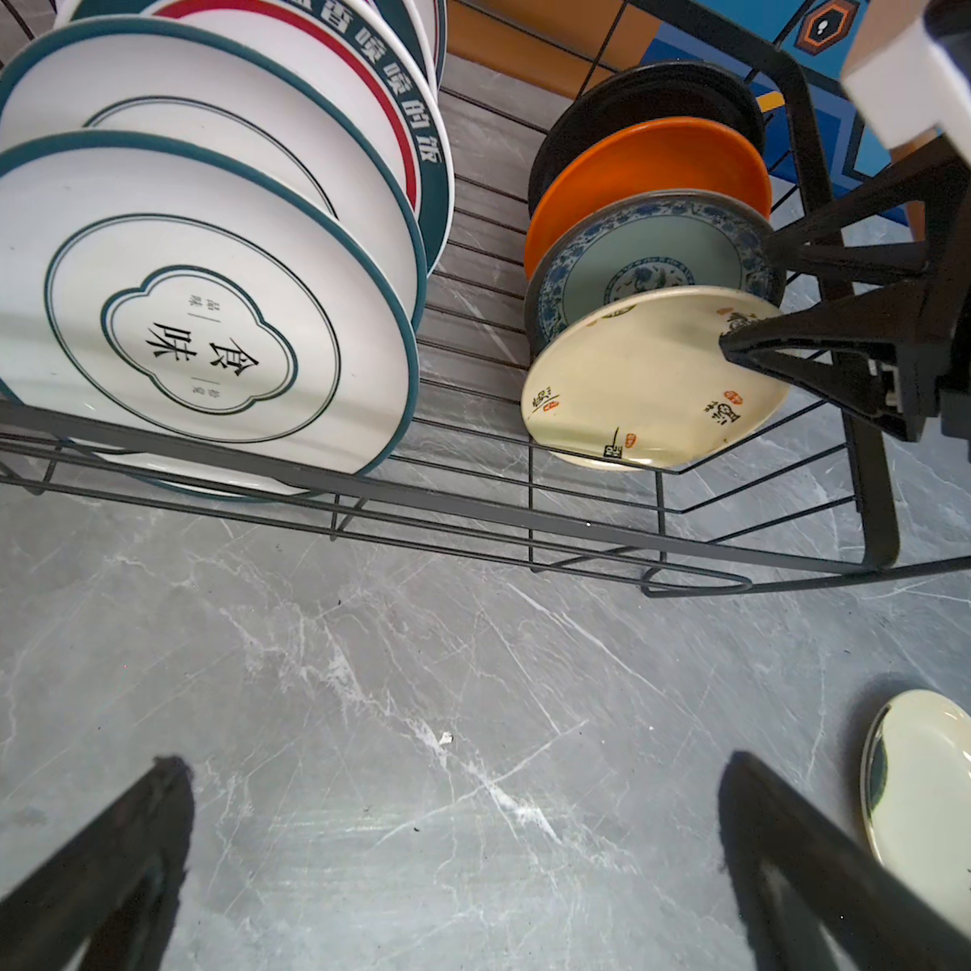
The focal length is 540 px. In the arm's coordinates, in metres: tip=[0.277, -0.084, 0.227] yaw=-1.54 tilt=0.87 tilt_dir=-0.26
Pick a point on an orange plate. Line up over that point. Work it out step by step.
Orange plate: pixel (669, 153)
Where the gripper would land: (317, 727)
Error right in the picture ≈ 0.154 m
Error up in the picture ≈ 0.278 m
Picture right, in the arm's axes = (cos(yaw), sin(yaw)) = (cos(-1.54), sin(-1.54)) = (0.031, -1.000)
Picture up, in the arm's axes = (-sin(yaw), cos(yaw)) = (1.000, 0.031)
Move = error right * picture right + error up * picture up = 0.154 * (0.031, -1.000) + 0.278 * (1.000, 0.031) = (0.283, -0.145) m
New position = tip + move = (0.277, -0.084) + (0.283, -0.145) = (0.560, -0.229) m
Length of the move = sqrt(0.283^2 + (-0.145)^2) = 0.318 m
Lined up already (within 0.02 m)? 0.318 >= 0.02, so no
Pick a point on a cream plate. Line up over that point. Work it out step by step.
Cream plate: pixel (632, 392)
Where the gripper would land: (317, 727)
Error right in the picture ≈ 0.172 m
Error up in the picture ≈ 0.180 m
Picture right, in the arm's axes = (cos(yaw), sin(yaw)) = (cos(-1.54), sin(-1.54)) = (0.031, -1.000)
Picture up, in the arm's axes = (-sin(yaw), cos(yaw)) = (1.000, 0.031)
Move = error right * picture right + error up * picture up = 0.172 * (0.031, -1.000) + 0.180 * (1.000, 0.031) = (0.185, -0.166) m
New position = tip + move = (0.277, -0.084) + (0.185, -0.166) = (0.462, -0.250) m
Length of the move = sqrt(0.185^2 + (-0.166)^2) = 0.249 m
Lined up already (within 0.02 m)? 0.249 >= 0.02, so no
